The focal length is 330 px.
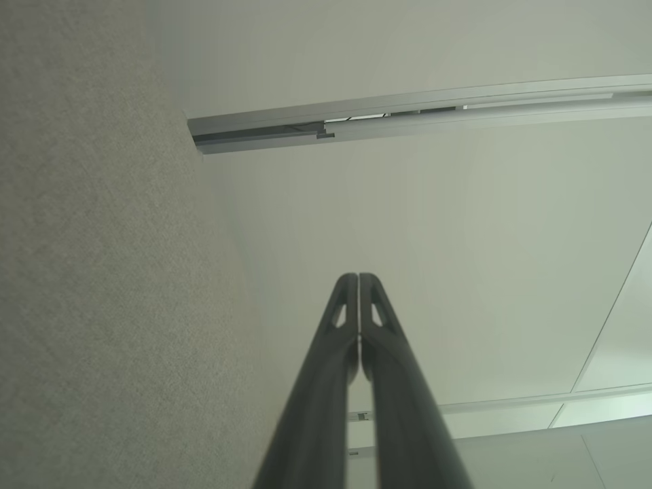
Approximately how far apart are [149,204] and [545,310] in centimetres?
101.1

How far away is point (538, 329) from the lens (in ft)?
3.06

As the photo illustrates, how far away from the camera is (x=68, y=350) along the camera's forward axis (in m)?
0.18

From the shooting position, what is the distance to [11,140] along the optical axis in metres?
0.16

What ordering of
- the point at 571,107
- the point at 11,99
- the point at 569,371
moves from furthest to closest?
the point at 569,371, the point at 571,107, the point at 11,99

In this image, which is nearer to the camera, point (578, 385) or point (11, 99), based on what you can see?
point (11, 99)

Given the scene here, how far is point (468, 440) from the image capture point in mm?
1255

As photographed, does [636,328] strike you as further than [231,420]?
Yes

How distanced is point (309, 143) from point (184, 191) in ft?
1.26

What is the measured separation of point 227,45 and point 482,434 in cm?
153.1

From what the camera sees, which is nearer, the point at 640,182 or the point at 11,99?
the point at 11,99

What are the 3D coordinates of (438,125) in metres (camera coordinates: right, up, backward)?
(0.219, 0.233, -0.636)

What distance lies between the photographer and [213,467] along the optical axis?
0.30 metres

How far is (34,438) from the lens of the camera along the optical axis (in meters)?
0.15

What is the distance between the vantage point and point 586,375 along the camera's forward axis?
1058 millimetres

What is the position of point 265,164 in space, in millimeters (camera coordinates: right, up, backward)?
(-120, 161, -694)

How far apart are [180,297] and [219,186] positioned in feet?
1.56

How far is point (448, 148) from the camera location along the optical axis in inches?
26.00

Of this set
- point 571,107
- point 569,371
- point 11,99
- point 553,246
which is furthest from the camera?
point 569,371

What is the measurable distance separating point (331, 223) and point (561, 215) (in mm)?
535

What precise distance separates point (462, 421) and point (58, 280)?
1387mm

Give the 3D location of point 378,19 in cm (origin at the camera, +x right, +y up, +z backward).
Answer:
(8.5, 36.2, -53.5)

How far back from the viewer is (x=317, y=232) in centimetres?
78.0
